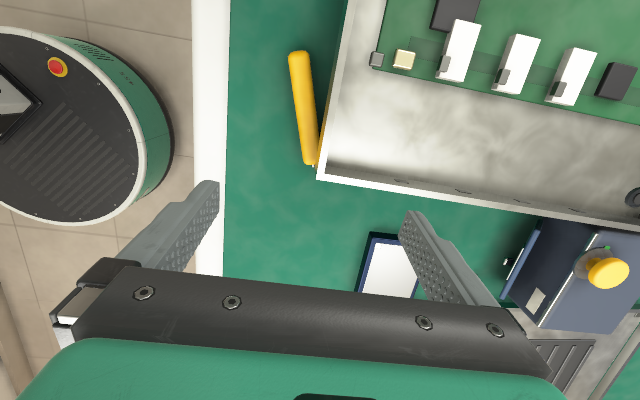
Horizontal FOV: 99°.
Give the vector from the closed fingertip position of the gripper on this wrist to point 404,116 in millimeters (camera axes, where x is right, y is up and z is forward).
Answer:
(109, 110, 176)

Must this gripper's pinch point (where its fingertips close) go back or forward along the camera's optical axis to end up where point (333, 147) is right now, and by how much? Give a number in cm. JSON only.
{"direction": "forward", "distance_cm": 18.4}

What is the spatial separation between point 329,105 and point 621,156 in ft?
1.358

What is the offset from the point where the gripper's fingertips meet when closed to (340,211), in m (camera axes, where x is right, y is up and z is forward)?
(0.035, -0.012, 0.259)

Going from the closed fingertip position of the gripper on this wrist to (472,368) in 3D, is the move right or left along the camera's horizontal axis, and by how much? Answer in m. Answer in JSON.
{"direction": "right", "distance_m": 0.040}

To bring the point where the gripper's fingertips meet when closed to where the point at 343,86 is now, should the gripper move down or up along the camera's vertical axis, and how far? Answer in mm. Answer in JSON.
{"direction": "up", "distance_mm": 141}

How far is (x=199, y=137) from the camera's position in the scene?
37.8 centimetres

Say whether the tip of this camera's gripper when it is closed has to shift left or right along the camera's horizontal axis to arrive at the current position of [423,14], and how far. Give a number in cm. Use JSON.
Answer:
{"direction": "right", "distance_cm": 11.7}

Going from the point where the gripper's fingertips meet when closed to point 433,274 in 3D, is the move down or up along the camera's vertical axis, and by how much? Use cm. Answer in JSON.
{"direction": "down", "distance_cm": 2.8}

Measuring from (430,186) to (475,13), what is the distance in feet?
0.637

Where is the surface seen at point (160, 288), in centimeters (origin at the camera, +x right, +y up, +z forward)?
(-4.0, -2.2, 6.8)

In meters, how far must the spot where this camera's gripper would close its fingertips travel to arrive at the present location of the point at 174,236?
0.080

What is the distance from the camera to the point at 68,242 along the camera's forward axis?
1233 millimetres

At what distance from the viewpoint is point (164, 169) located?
39.76 inches

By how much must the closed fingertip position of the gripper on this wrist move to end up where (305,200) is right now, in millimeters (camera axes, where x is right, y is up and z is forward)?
(-18, 5, 249)

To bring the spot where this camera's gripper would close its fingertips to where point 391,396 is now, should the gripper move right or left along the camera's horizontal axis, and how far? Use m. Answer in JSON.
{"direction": "right", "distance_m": 0.018}

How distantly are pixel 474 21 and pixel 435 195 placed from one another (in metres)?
0.198

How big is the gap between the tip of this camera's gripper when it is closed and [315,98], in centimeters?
23.9

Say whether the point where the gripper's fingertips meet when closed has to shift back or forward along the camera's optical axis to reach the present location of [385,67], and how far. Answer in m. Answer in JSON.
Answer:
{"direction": "forward", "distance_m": 0.151}

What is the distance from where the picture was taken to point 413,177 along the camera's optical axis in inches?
14.46
